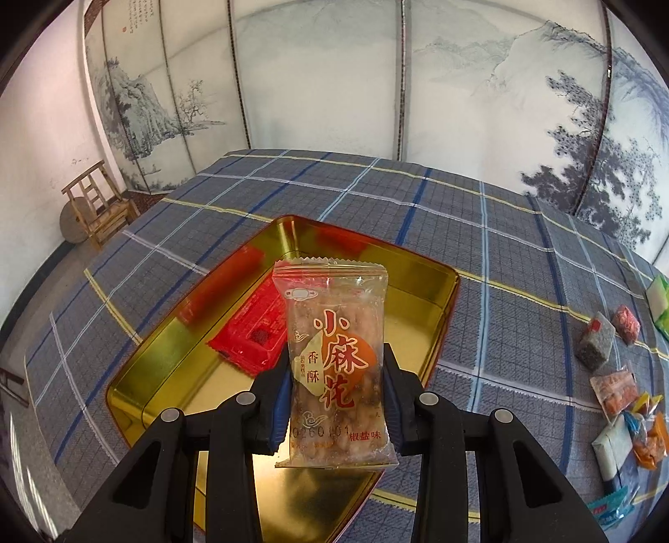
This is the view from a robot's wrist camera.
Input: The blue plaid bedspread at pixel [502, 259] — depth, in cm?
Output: About 26.3 centimeters
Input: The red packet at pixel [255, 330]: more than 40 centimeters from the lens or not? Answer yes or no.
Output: No
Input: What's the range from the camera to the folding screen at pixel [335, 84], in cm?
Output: About 50.8 centimeters
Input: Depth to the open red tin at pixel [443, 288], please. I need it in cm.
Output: About 19.9 centimeters
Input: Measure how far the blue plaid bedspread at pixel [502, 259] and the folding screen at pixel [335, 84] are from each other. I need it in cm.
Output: About 57.1 centimeters
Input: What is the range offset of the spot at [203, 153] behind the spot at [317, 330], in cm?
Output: About 80.7 centimeters
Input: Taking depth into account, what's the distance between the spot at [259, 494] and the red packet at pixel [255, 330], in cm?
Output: About 12.8 centimeters
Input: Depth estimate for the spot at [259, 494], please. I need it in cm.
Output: About 12.3 centimeters
